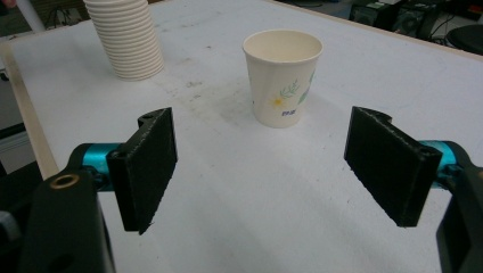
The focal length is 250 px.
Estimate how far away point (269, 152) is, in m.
0.237
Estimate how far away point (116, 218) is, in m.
0.194
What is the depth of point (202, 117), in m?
0.281
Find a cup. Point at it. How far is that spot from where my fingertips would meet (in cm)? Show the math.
Where the fingertips would meet: at (260, 150), depth ≈ 11.2 cm
Cup: at (283, 50), depth ≈ 25.6 cm
Forward = object depth − fingertip depth = 25.6 − 11.2 = 14.4 cm
Right of the fingertips ≈ 3.4 cm
Down from the fingertips ≈ -9.5 cm
Distance = √(forward² + right² + down²) = √(14.4² + 3.4² + (-9.5)²) = 17.6 cm
